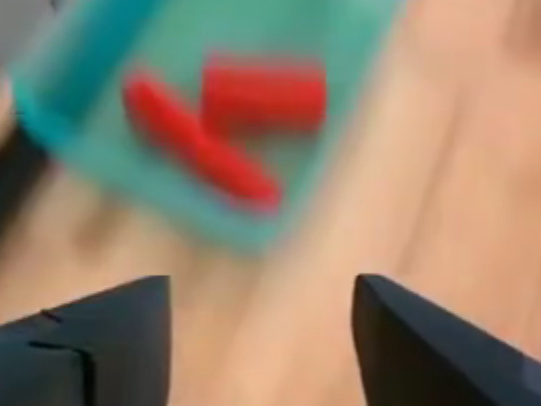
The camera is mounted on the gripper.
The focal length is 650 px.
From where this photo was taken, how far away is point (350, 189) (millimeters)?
Roughly 312 millimeters
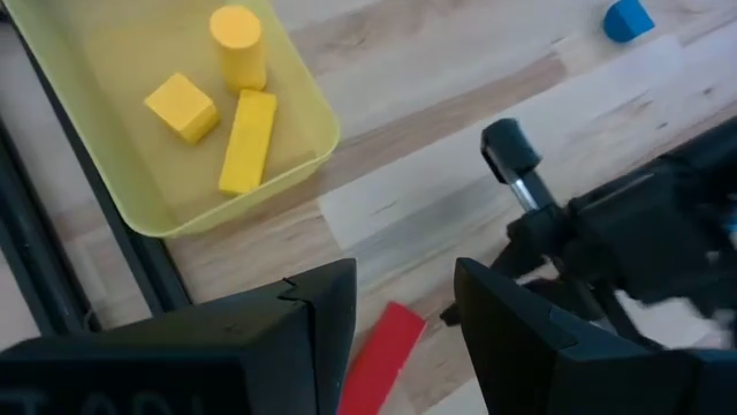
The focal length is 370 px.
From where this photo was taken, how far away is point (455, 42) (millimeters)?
Roughly 329 millimeters
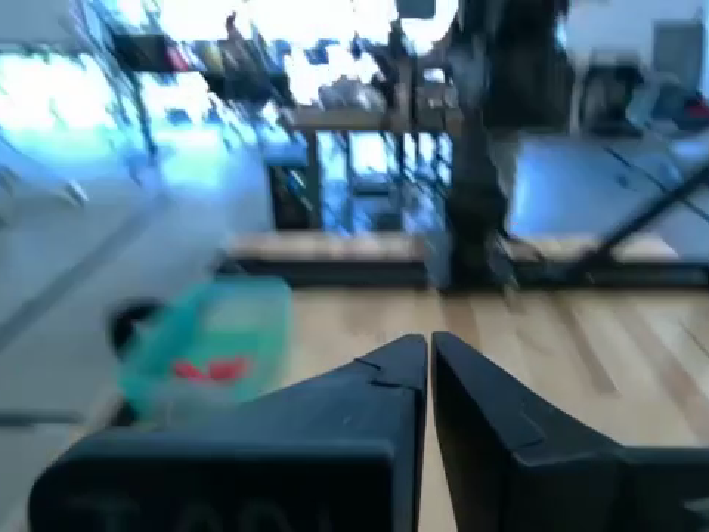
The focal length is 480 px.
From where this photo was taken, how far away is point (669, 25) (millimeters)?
Roughly 3321 millimeters
